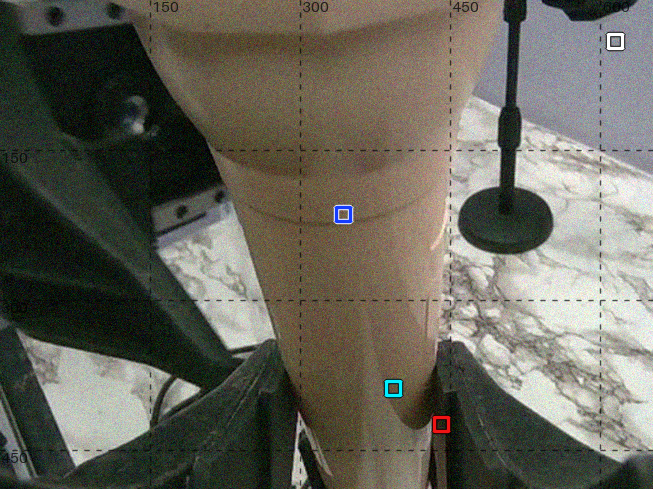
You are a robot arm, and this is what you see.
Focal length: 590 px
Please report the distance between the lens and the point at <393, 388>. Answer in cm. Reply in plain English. Roughly 11.4 cm from the viewpoint.
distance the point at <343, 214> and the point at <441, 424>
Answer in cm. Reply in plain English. My estimate is 5.7 cm.
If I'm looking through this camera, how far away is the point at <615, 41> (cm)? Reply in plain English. 68.2 cm from the camera.
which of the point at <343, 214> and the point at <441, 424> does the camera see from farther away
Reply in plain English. The point at <441, 424> lies farther out.
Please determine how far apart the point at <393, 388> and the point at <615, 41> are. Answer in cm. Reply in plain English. It's about 71.2 cm.
